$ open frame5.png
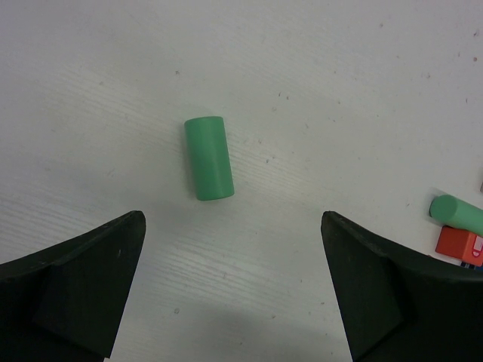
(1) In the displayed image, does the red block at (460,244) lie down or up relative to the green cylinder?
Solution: down
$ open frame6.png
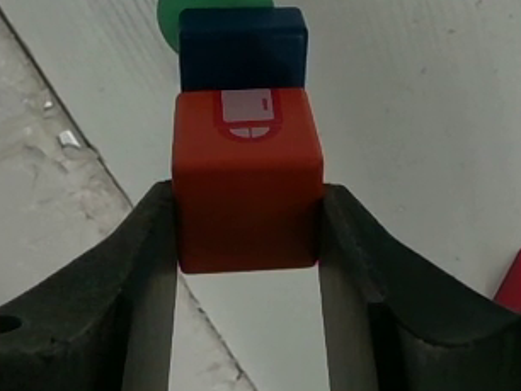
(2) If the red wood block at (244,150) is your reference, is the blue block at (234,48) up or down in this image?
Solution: up
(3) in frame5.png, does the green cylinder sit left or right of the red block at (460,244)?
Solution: left
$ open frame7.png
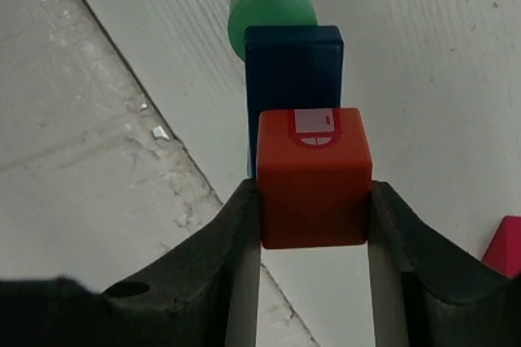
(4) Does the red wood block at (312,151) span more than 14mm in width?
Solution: yes
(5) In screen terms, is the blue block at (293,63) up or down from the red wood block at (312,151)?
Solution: up
